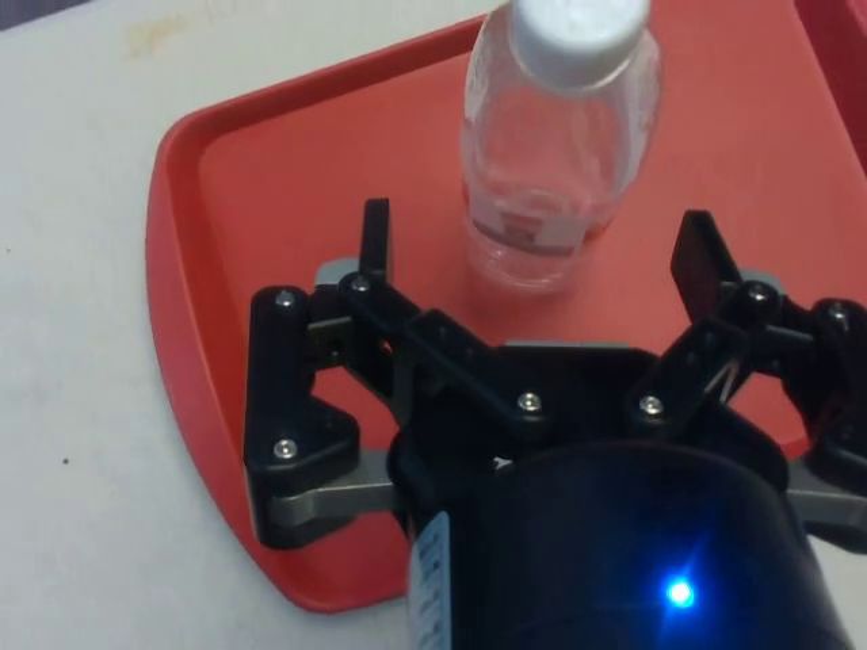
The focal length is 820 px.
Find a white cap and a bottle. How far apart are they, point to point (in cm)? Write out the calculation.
White cap: pixel (571, 44), depth ≈ 19.3 cm
Bottle: pixel (564, 71), depth ≈ 20.1 cm
Difference in the image plane ≈ 0.4 cm
Depth difference = 20.1 − 19.3 = 0.8 cm
Distance = √(difference in the image plane² + depth difference²) = √(0.4² + 0.8²) = 0.9 cm
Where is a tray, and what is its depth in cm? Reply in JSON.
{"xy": [266, 175], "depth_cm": 43.3}
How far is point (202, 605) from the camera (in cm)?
41.0
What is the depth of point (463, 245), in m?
0.422
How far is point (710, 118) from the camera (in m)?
0.425
